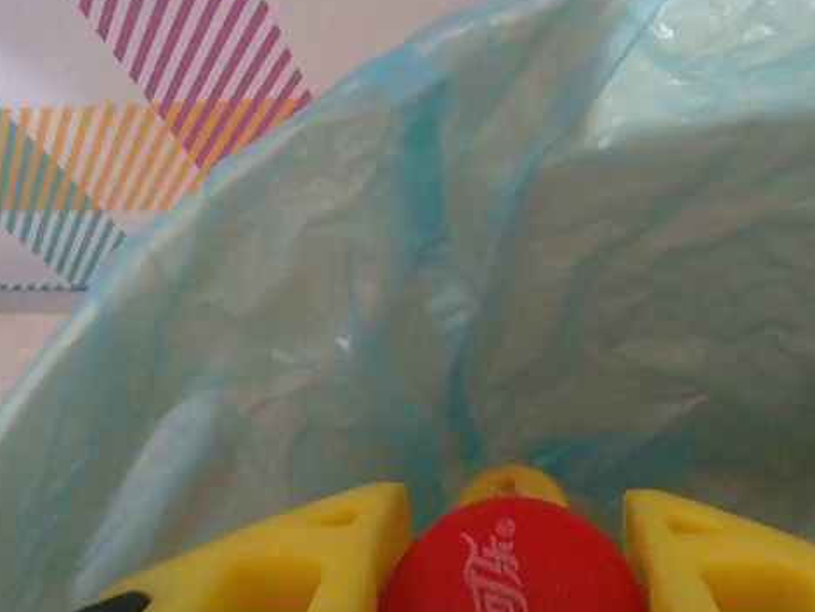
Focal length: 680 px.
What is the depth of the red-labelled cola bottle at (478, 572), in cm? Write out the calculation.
Actual size ≈ 2.6 cm
Endpoints: (392, 572), (632, 572)
Size in the image = 632 - 392 = 240 px
Distance = focal length * actual size / size in the image = 680 * 2.6 / 240 = 7.4 cm
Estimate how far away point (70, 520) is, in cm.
10.1
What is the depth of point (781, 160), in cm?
16.0
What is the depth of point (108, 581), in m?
0.106
